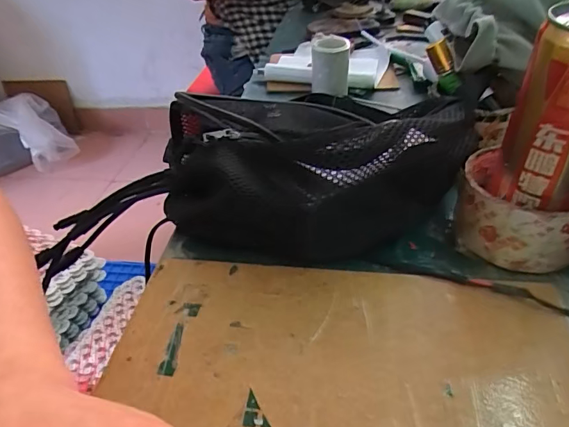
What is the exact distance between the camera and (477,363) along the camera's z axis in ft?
0.779

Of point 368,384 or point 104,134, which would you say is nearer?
point 368,384

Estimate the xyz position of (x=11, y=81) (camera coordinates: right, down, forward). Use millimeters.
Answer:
(-1231, -597, 1994)

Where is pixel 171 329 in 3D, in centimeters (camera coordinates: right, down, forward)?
(-6.9, 7.0, 26.8)

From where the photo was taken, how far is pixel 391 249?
0.310 m

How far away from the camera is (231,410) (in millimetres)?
226

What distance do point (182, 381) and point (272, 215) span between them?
11.5 centimetres

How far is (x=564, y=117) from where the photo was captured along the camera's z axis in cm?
23.1

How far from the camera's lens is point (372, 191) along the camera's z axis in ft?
0.959

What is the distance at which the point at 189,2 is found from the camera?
106.5 cm

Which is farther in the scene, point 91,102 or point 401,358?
point 91,102

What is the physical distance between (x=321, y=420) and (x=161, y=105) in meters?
1.915

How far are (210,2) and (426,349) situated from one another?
0.978 meters

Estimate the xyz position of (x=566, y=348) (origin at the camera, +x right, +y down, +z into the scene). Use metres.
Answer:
(0.154, 0.074, 0.241)

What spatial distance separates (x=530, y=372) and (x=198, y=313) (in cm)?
18.9

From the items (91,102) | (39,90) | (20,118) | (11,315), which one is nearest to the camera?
(11,315)

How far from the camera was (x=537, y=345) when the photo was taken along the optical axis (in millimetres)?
242

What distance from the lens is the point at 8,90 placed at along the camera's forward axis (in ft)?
6.602

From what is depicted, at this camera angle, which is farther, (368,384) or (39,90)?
(39,90)

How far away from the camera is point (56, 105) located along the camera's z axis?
6.561 ft

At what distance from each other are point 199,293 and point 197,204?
0.070m

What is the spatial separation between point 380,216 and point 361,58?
355mm

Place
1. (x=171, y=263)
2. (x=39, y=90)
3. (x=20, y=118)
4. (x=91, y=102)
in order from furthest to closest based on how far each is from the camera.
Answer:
(x=91, y=102)
(x=39, y=90)
(x=20, y=118)
(x=171, y=263)
